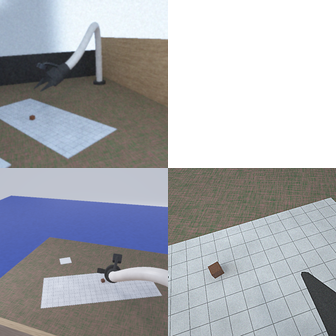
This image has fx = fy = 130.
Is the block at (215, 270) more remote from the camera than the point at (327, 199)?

no

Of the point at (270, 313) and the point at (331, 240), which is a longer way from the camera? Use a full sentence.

When the point at (270, 313) and the point at (331, 240) are compared by camera distance, the farther is the point at (331, 240).

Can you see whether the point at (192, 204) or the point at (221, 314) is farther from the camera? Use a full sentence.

Of the point at (192, 204) and the point at (221, 314), the one sitting further away is the point at (192, 204).

